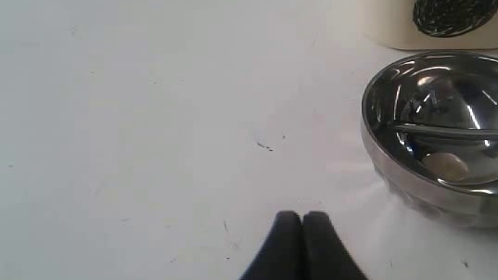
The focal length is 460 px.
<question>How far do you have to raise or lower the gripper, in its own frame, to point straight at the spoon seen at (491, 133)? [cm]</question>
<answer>down: 2.3 centimetres</answer>
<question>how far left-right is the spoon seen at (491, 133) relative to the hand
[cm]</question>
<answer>right: 10.8 centimetres</answer>
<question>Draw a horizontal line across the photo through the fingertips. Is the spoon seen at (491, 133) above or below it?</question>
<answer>above</answer>
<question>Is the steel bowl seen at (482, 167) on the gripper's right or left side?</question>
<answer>right</answer>
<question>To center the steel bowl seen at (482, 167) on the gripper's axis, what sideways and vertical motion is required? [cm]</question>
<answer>right: 10.4 centimetres and down: 4.2 centimetres</answer>
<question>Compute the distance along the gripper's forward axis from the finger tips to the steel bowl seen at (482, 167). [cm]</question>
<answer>13.3 centimetres</answer>
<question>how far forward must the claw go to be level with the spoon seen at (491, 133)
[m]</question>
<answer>0.137 metres</answer>
